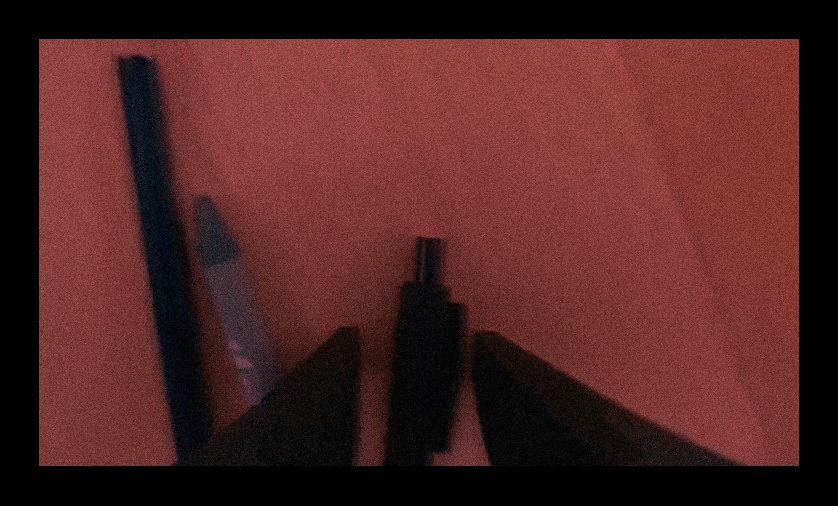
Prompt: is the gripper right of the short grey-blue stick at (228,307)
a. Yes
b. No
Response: a.

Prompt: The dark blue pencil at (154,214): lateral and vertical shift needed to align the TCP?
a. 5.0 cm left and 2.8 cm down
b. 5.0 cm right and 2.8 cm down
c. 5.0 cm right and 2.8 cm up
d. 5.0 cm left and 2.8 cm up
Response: d.

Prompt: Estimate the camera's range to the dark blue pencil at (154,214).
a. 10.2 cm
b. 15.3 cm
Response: a.

